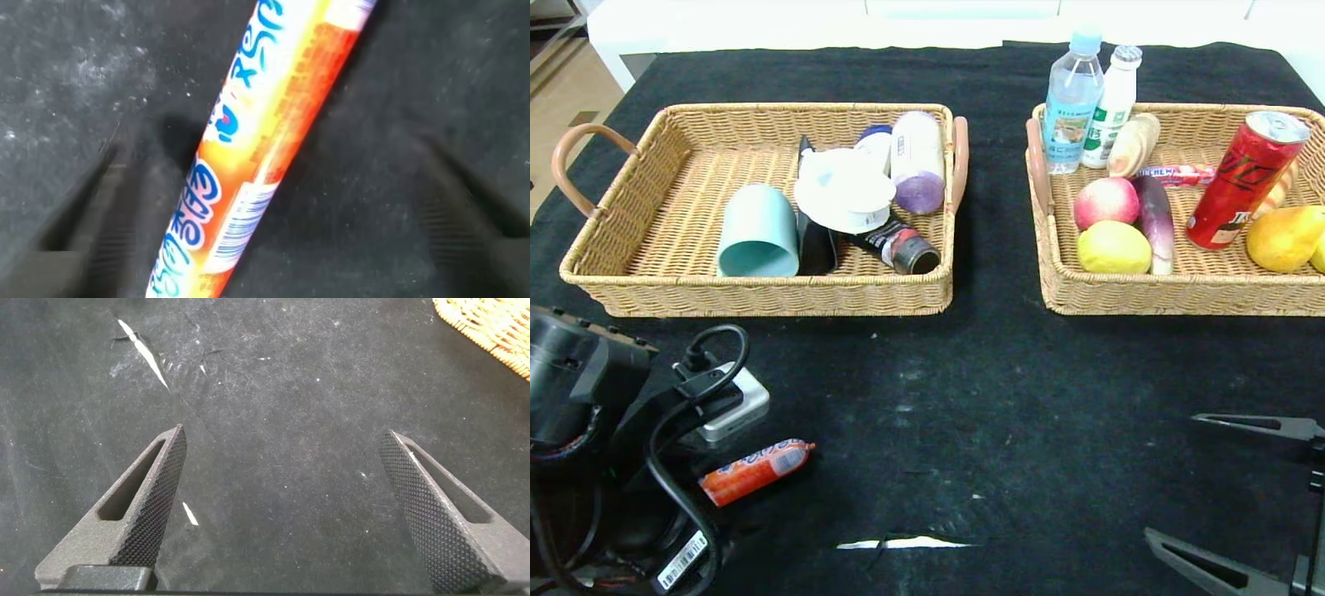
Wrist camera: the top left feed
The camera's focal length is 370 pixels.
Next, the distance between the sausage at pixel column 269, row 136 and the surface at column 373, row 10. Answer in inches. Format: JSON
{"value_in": 2.0}
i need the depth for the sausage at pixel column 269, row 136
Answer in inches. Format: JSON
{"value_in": 4.0}
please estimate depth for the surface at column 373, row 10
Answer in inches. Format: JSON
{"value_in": 4.4}
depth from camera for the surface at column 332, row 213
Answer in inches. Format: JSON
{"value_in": 5.3}
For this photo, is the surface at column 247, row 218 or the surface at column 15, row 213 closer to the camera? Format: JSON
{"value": "surface at column 247, row 218"}
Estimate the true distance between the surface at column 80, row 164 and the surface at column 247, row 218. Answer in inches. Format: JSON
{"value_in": 2.7}
